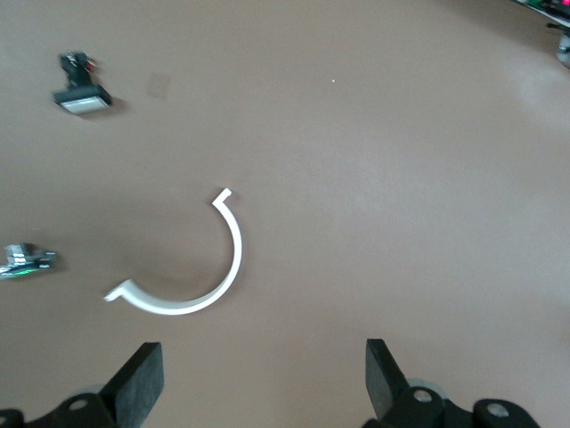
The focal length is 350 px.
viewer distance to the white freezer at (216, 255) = Not in the image
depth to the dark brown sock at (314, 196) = No dark brown sock in this image
the white curved strip at (237, 252) to pixel (490, 200) straight line = 0.362 m
